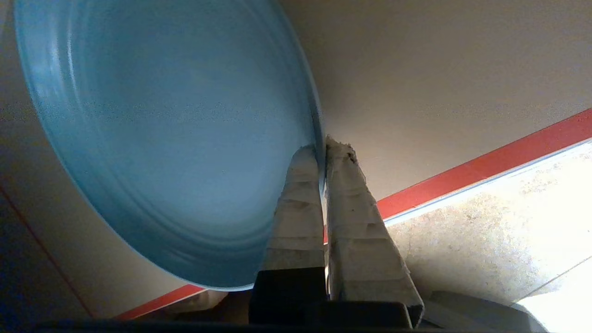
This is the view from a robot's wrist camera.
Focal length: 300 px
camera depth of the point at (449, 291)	65.0 centimeters
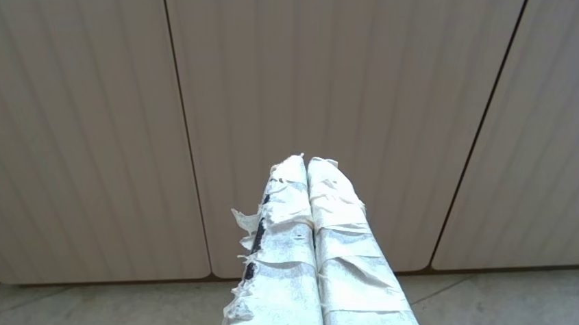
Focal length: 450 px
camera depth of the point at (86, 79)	56.4 centimeters
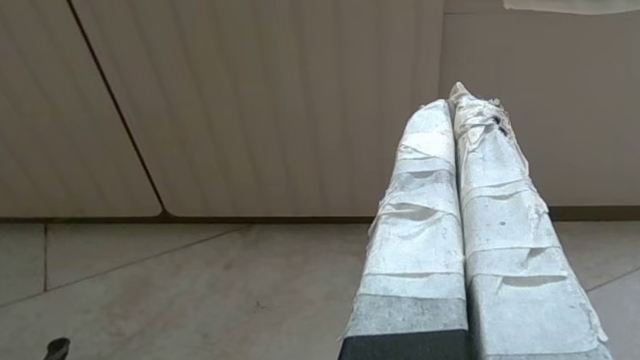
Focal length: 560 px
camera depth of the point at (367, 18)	61.5 centimeters
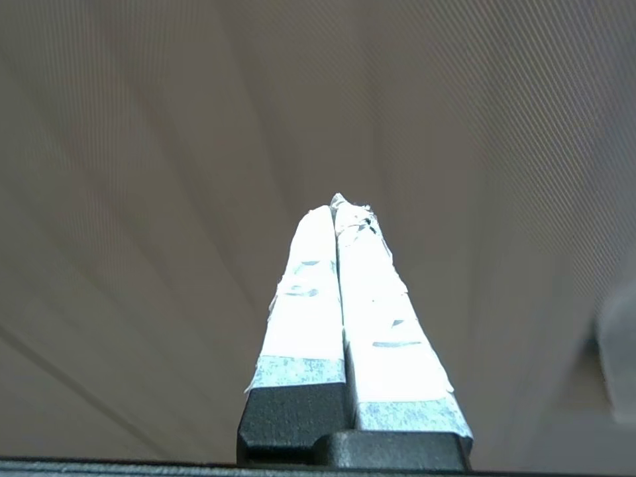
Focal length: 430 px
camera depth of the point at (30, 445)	51.4 centimeters
